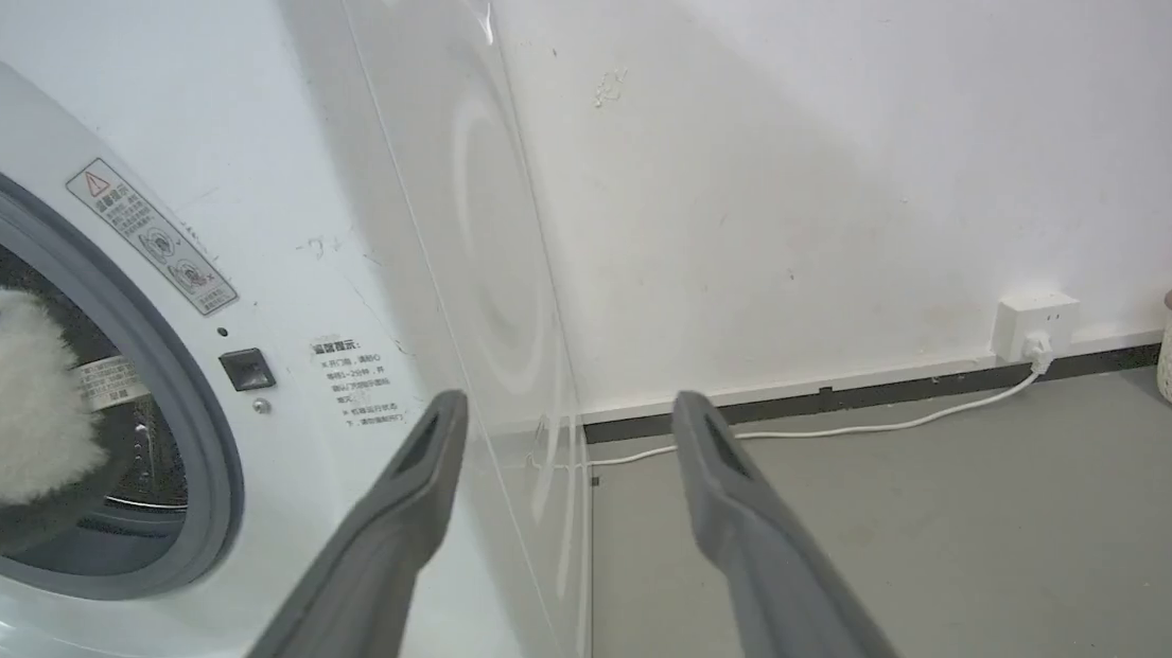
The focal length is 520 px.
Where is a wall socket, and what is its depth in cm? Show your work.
Location: (1032, 314)
Endpoints: (994, 327), (1076, 327)
Size in the image = 1076 - 994 = 82 px
Physical size: about 11.4 cm
Depth = focal length * physical size / size in the image = 520 * 11.4 / 82 = 72.3 cm
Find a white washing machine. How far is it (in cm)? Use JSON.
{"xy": [231, 165], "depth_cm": 20.0}
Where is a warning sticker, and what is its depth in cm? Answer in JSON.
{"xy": [104, 192], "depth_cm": 22.8}
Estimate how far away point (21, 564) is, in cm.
37.7
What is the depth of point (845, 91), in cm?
63.6
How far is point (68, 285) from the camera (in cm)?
24.9
